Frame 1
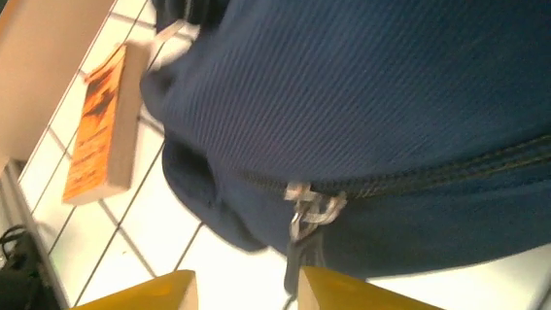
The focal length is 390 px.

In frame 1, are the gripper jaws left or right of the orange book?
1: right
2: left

1

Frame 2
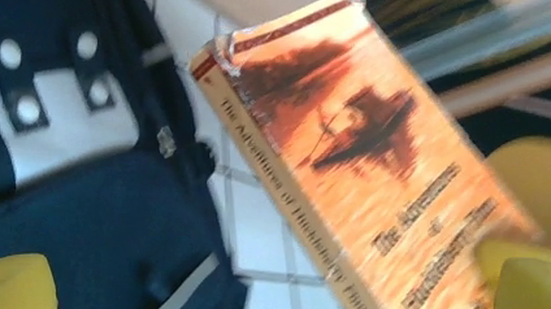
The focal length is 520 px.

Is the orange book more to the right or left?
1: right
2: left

1

